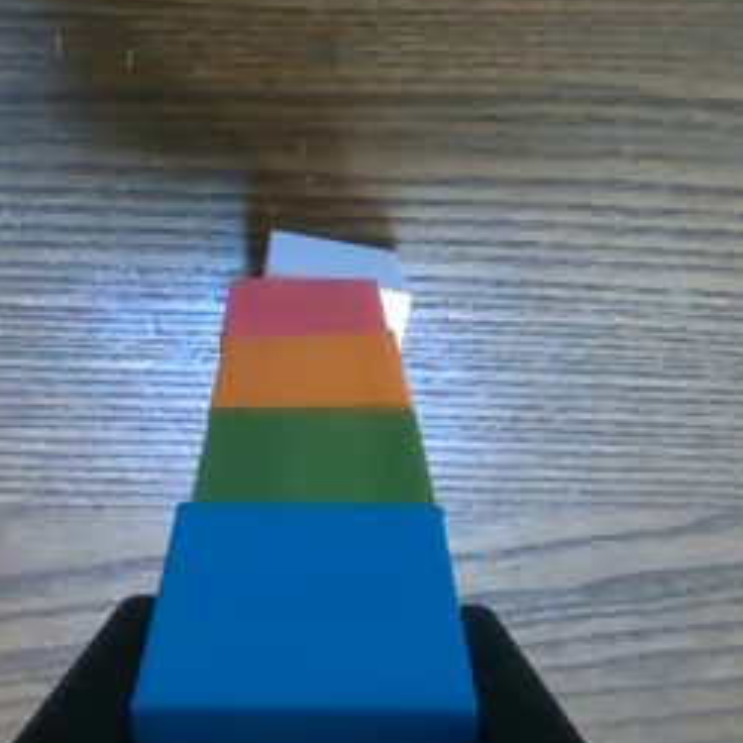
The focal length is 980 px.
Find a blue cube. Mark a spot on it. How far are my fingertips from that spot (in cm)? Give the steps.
Where the fingertips would meet: at (304, 656), depth ≈ 9.9 cm
Blue cube: at (301, 690), depth ≈ 7.5 cm
Forward = object depth − fingertip depth = 7.5 − 9.9 = -2.4 cm
Right of the fingertips ≈ 0.0 cm
Down from the fingertips ≈ -0.5 cm
Straight-line distance = √(forward² + right² + down²) = √((-2.4)² + 0.0² + (-0.5)²) = 2.5 cm
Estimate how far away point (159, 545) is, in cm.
22.1
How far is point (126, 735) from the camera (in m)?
0.072
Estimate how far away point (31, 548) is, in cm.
22.2
